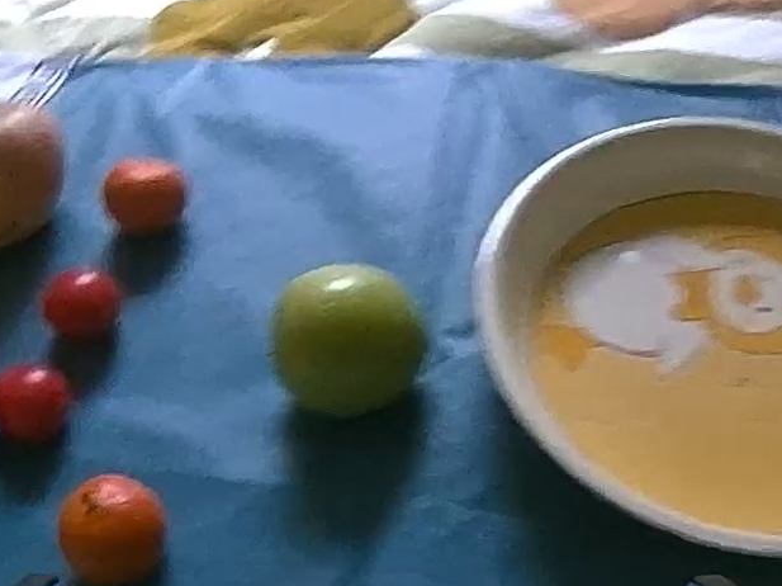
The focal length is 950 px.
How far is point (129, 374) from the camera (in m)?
0.365
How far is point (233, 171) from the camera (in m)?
0.432
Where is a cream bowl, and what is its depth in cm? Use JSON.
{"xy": [662, 156], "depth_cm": 37.6}
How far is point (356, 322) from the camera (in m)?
0.313
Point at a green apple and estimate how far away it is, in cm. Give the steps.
Pixel: (345, 322)
Endpoints: (273, 340), (426, 340)
Size in pixels = 426 - 273 = 153 px
Real size ≈ 5.2 cm
Depth = focal length · real size / size in pixels = 950 · 5.2 / 153 = 32.3 cm
